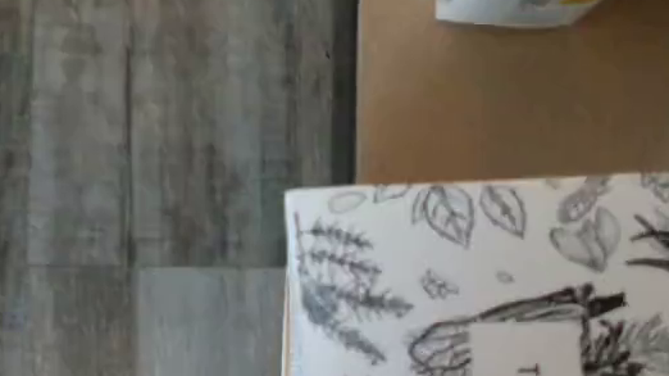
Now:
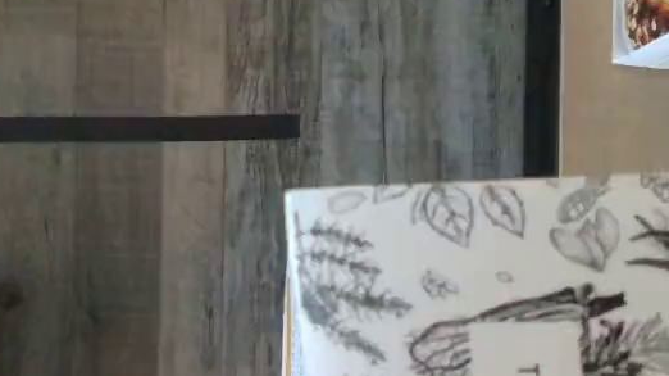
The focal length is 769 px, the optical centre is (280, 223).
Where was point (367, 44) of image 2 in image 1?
[104, 0]
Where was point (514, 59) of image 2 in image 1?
[321, 28]
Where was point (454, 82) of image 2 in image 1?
[233, 60]
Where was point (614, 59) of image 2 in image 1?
[437, 12]
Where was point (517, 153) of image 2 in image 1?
[326, 163]
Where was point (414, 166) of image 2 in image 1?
[175, 183]
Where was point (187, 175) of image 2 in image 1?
out of view
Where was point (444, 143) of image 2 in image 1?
[218, 149]
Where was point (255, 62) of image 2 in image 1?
out of view
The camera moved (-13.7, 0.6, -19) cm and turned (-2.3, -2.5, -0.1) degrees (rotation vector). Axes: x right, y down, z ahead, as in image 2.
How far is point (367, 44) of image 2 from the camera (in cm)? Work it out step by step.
In image 1: (104, 0)
Lens distortion: small
Without the rotation = (104, 0) rotated by (2.3, 2.5, 0.1) degrees = (137, -32)
Shift in x = 137 - 367 = -230 px
Pixels from centre = 137 - 280 = -143 px
Depth = (focal length · move right - pixels from centre · move ahead) / shift = (769 · (-13.7) - (-143) · (-19)) / (-230) = (-10535.3 - 2717) / (-230) = -13252.3 / (-230) = 57.6 cm
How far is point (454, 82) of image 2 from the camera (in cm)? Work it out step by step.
In image 1: (233, 60)
Lens distortion: small
Without the rotation = (233, 60) rotated by (2.3, 2.5, 0.1) degrees = (267, 28)
Shift in x = 267 - 454 = -187 px
Pixels from centre = 267 - 280 = -13 px
Depth = (focal length · move right - pixels from centre · move ahead) / shift = (769 · (-13.7) - (-13) · (-19)) / (-187) = (-10535.3 - 247) / (-187) = -10782.3 / (-187) = 57.7 cm
